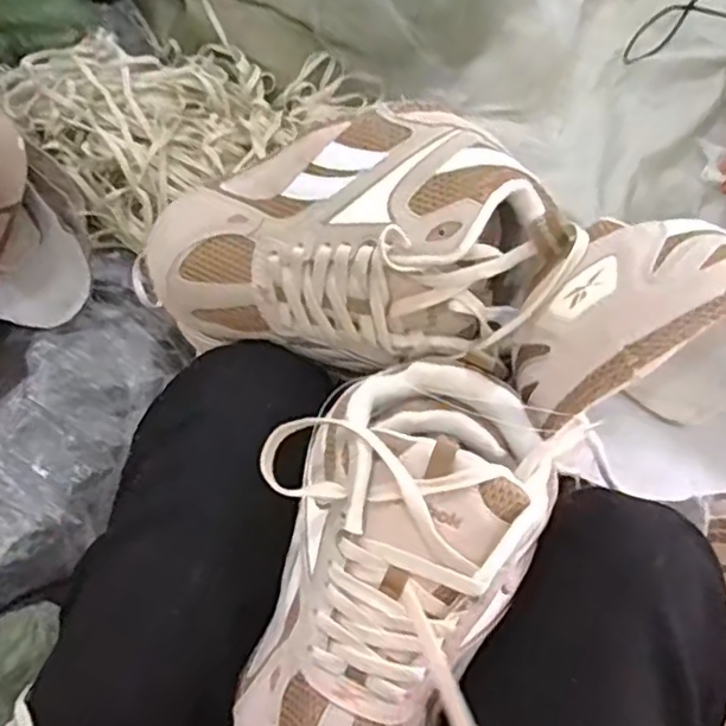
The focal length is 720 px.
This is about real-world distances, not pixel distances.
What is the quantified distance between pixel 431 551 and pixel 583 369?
0.370 feet

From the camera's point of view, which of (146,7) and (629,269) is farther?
(146,7)

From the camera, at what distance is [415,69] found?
95.8cm

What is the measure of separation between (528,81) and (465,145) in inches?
27.57

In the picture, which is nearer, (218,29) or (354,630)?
(354,630)

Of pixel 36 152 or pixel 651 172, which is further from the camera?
pixel 651 172

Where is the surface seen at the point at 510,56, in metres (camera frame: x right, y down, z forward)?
(0.202, -0.419, 0.982)

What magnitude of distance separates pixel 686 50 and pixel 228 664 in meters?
1.050

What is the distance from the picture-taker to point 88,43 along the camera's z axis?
0.850 meters

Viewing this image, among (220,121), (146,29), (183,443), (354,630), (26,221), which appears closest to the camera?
(354,630)

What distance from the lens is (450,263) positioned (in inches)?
14.37

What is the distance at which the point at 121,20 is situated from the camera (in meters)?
1.001

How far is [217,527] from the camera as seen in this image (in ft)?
1.326

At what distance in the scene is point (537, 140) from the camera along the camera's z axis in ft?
3.175

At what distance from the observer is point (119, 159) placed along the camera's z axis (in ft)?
2.484

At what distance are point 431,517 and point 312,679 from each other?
98 mm

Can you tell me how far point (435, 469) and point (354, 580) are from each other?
67mm

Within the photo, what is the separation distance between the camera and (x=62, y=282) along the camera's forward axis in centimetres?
70.8

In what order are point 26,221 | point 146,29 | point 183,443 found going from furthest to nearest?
1. point 146,29
2. point 26,221
3. point 183,443

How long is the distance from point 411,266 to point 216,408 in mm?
143

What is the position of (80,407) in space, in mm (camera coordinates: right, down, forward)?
(-265, 42, 672)

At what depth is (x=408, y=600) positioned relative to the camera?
329 mm

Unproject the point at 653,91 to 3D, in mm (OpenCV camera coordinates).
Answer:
(417, -390, 1034)
